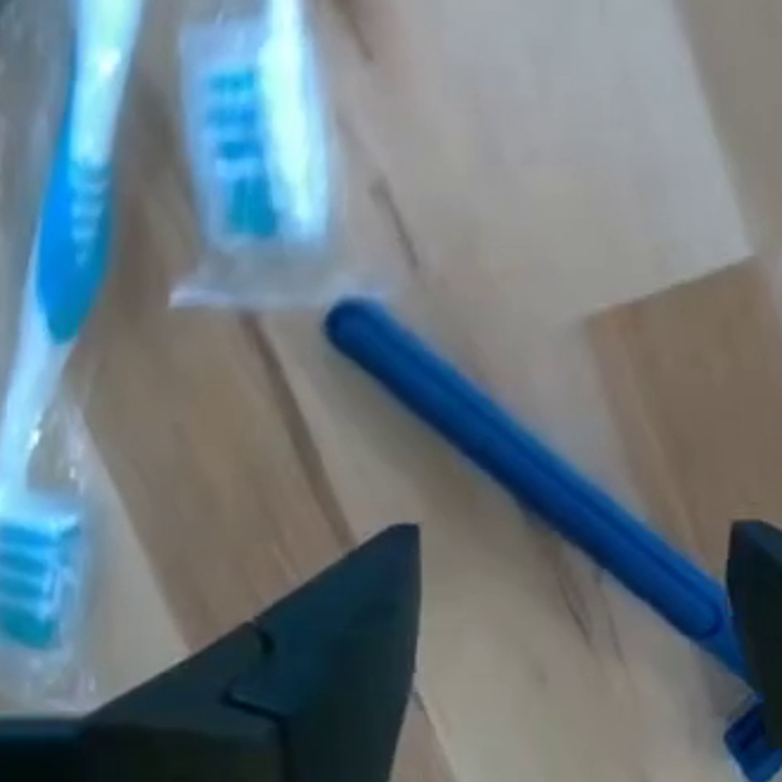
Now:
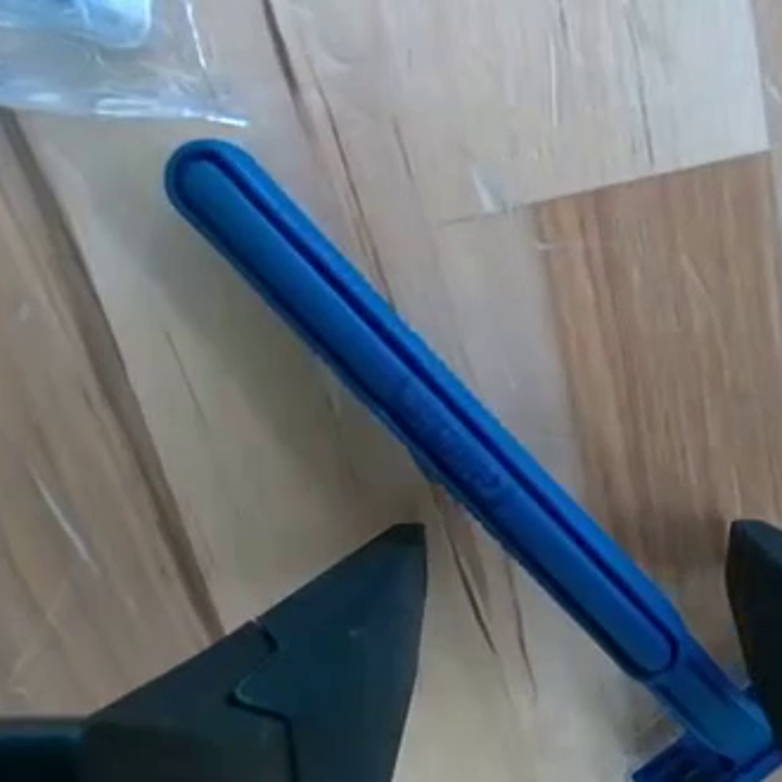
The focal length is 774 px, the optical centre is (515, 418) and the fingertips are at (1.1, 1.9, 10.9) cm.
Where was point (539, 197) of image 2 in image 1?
[590, 312]
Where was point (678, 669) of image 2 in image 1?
[723, 632]
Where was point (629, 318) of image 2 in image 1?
[666, 390]
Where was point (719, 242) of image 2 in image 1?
[729, 326]
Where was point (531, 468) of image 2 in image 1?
[594, 492]
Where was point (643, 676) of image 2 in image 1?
[696, 638]
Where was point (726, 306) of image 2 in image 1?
[740, 372]
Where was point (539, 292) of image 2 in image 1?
[597, 376]
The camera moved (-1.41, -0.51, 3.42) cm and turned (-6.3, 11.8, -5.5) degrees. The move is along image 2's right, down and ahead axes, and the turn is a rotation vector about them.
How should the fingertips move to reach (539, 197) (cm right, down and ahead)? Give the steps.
Same point in image 1: (590, 312)
Lens distortion: small
Corrected for the turn = (590, 312) rotated by (6.3, -11.8, 5.5) degrees = (444, 224)
Shift in x = 444 − 539 = -95 px
Pixels from centre = 444 − 515 = -71 px
Depth = (focal length × move right − pixels from centre × move ahead) / shift = (774 × (-1.41) − (-71) × 3.42) / (-95) = (-1091.34 − (-242.82)) / (-95) = -848.52 / (-95) = 8.9 cm
Right of the camera = (x − centre x) × depth / focal length = (539 − 515) × 8.9 / 774 = 0.3 cm
Down from the camera = (y − centre y) × depth / focal length = (197 − 418) × 8.9 / 774 = -2.5 cm
From the fingertips = (right, down, depth) − fingertips = (0.3, -2.5, 8.9) − (1.1, 1.9, 10.9) = (-0.8, -4.4, -2.0) cm
If I closed now, would that point be between the fingertips? no
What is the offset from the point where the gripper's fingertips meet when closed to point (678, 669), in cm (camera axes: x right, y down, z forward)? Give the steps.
Same point in image 1: (723, 632)
Lens distortion: small
Corrected for the turn = (723, 632) rotated by (6.3, -11.8, 5.5) degrees = (540, 548)
Shift in x = 540 − 678 = -138 px
Pixels from centre = 540 − 515 = 25 px
Depth = (focal length × move right − pixels from centre × move ahead) / shift = (774 × (-1.41) − 25 × 3.42) / (-138) = (-1091.34 − 85.5) / (-138) = -1176.84 / (-138) = 8.5 cm
Right of the camera = (x − centre x) × depth / focal length = (678 − 515) × 8.5 / 774 = 1.8 cm
Down from the camera = (y − centre y) × depth / focal length = (669 − 418) × 8.5 / 774 = 2.8 cm
From the fingertips = (right, down, depth) − fingertips = (1.8, 2.8, 8.5) − (1.1, 1.9, 10.9) = (0.7, 0.9, -2.4) cm
If I closed now, would that point be between the fingertips? maybe
